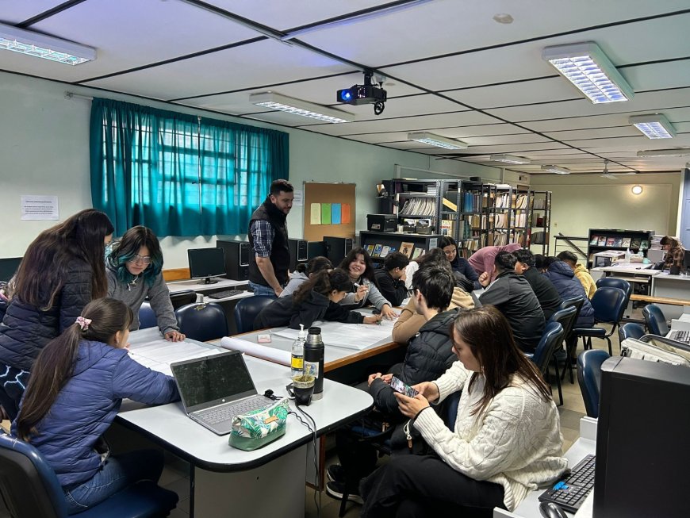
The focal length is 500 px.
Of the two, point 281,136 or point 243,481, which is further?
point 281,136

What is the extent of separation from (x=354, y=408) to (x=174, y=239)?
12.6 feet

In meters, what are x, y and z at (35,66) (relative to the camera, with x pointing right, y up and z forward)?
(-2.29, 1.42, 3.72)

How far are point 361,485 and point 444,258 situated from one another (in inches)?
112

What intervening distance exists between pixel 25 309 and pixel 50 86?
9.33 feet

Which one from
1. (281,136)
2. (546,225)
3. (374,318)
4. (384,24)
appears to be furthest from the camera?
(546,225)

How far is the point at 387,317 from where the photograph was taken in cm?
381

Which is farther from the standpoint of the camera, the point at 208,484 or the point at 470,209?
the point at 470,209

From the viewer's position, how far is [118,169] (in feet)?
15.3

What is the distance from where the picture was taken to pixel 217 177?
5.57 meters

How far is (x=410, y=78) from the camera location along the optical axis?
12.5 feet

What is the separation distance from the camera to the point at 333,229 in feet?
24.0

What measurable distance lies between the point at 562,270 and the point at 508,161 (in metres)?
5.01

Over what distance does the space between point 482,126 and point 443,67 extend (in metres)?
2.62

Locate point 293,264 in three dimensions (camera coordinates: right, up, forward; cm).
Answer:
(-62, -7, 602)

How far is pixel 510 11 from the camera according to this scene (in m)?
2.44

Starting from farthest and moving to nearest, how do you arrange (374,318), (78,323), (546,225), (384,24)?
(546,225) → (374,318) → (384,24) → (78,323)

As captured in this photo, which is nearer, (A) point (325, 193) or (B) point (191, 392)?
(B) point (191, 392)

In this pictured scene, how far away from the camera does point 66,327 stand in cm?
222

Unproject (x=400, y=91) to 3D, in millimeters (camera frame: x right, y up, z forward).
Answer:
(468, 1402, 4215)

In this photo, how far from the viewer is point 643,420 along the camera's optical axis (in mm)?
919

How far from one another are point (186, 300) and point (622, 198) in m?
12.2

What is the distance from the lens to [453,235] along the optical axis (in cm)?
771
